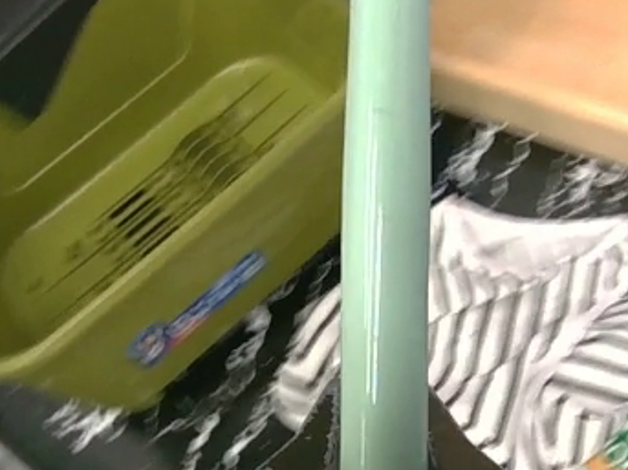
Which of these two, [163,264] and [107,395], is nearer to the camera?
[163,264]

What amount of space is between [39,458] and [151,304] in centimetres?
22.4

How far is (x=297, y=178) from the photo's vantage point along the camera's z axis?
0.519 m

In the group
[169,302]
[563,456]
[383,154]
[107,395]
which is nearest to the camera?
[383,154]

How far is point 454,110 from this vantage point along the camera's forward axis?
0.674 meters

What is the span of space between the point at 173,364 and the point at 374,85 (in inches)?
19.90

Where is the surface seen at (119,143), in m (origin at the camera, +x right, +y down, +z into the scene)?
(-0.186, -0.087, 0.730)

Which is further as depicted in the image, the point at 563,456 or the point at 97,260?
the point at 97,260

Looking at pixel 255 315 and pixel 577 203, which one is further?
pixel 255 315

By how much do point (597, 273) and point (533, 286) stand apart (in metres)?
0.051

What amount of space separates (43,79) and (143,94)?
0.510m

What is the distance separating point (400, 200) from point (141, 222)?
0.619 meters

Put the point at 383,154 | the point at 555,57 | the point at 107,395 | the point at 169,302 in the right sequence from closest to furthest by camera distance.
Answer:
the point at 383,154 → the point at 169,302 → the point at 107,395 → the point at 555,57

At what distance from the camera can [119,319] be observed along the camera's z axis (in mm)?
488

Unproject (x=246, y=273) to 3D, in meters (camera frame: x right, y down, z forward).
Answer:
(-0.051, 0.030, 0.559)

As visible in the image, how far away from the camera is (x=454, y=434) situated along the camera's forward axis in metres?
0.107

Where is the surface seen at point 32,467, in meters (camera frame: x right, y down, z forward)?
(-0.240, 0.199, 0.620)

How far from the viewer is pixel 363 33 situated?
0.101 metres

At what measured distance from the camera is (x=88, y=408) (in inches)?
24.86

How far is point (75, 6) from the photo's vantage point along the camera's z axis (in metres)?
0.210

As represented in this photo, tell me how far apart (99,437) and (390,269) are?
57.7cm

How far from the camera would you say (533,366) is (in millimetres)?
448

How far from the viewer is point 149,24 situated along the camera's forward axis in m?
0.689
